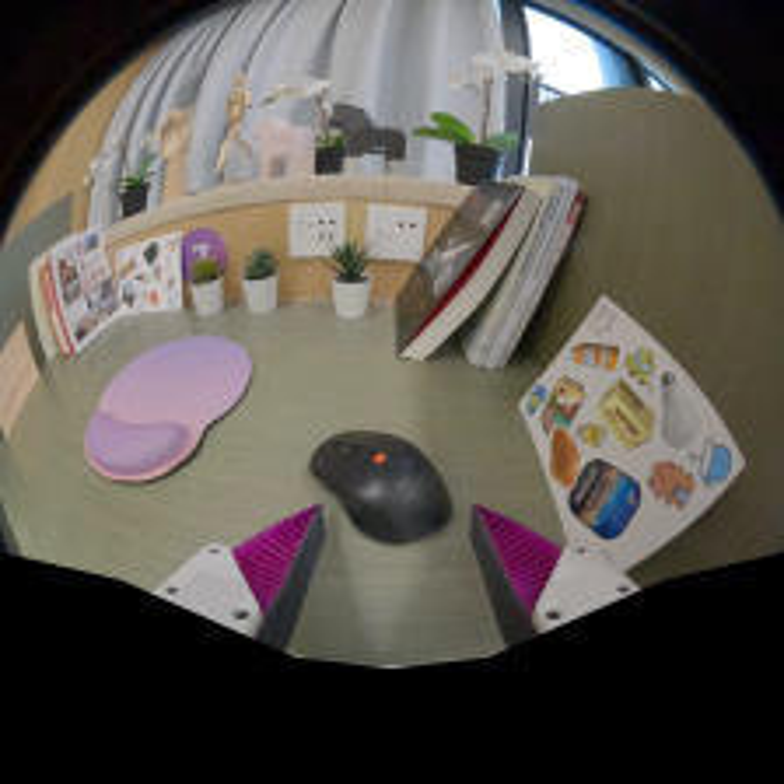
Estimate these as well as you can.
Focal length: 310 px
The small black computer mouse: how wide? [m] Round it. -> Roughly 0.06 metres.
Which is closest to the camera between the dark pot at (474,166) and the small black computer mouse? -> The small black computer mouse.
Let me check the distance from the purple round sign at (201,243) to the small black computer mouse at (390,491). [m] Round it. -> Roughly 0.52 metres.
